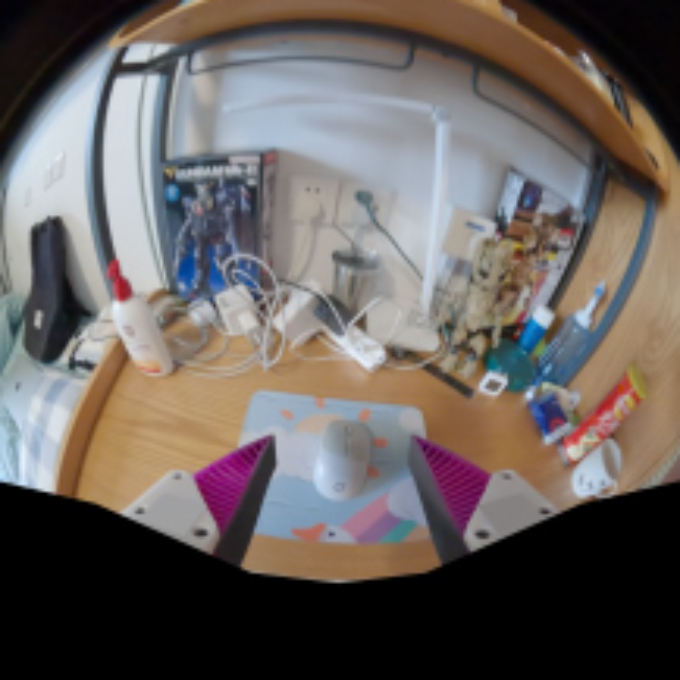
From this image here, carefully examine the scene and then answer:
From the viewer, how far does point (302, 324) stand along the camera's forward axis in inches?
16.85

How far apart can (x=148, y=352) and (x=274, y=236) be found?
12.25 inches

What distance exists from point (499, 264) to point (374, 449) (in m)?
0.343

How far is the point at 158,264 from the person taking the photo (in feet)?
1.661

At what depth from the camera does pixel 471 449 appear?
0.361m

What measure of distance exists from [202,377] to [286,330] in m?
0.158

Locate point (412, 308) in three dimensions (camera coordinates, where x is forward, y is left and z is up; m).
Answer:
(0.553, -0.149, 0.065)

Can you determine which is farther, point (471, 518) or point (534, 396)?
point (534, 396)

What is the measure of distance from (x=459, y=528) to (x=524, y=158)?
576 mm

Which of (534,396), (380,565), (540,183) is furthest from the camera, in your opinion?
(534,396)

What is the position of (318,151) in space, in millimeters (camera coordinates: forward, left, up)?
(382, 37, 316)

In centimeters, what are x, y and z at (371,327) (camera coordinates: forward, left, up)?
(49.9, -5.7, 2.3)

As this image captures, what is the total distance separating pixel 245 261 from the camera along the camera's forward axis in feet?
1.468

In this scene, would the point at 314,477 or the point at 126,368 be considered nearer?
the point at 314,477

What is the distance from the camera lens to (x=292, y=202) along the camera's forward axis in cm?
44.2

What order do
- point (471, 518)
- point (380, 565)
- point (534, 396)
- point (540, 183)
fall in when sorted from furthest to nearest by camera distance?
point (534, 396) → point (540, 183) → point (380, 565) → point (471, 518)

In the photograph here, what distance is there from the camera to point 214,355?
16.92 inches

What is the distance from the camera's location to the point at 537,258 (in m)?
0.407

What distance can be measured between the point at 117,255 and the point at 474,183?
84.6 centimetres

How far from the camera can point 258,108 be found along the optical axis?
317 mm

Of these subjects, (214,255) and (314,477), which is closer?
(314,477)

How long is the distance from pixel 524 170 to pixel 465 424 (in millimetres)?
486

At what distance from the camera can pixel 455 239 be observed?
433 mm
